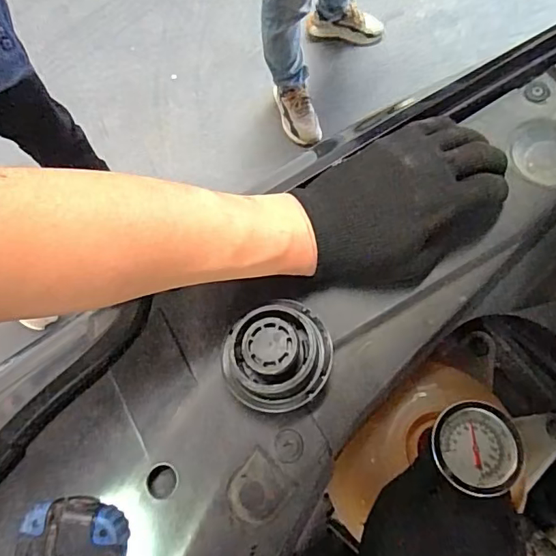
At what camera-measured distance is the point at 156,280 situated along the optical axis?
0.268 meters

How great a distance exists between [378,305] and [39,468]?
0.825ft

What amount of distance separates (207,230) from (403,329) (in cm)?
16.1

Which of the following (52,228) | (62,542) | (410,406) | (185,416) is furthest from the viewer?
(410,406)

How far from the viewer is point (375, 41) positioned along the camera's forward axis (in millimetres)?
1741

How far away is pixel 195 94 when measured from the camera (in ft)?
5.565

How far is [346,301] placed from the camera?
0.364 m

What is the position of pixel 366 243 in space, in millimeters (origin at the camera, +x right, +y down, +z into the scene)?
(58, -23, 330)

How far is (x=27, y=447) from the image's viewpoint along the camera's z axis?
0.341 meters

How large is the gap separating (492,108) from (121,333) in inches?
13.14

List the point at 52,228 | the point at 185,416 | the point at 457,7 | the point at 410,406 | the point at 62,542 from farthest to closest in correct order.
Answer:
the point at 457,7 → the point at 410,406 → the point at 185,416 → the point at 62,542 → the point at 52,228

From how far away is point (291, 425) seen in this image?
339mm

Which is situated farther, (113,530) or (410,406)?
(410,406)

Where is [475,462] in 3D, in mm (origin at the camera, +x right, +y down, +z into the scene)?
(116, 107, 303)

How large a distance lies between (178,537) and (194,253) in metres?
0.185

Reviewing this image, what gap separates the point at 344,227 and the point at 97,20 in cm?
186.0

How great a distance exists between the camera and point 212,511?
1.088 ft

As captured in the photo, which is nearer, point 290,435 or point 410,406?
point 290,435

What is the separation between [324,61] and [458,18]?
0.510 metres

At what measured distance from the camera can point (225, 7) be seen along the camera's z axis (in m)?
1.804

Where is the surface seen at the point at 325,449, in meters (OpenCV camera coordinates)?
(0.031, 0.110, 0.334)

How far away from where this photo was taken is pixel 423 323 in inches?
13.97
